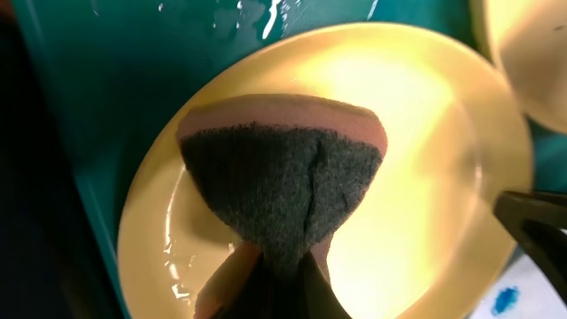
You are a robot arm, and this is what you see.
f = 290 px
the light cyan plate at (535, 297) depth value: 7.8 inches
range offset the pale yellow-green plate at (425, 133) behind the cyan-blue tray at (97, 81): 1.3 inches
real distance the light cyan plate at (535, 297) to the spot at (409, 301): 4.0 inches
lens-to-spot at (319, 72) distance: 4.3 inches
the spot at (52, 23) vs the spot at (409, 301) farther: The spot at (409, 301)
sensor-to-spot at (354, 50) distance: 4.2 inches
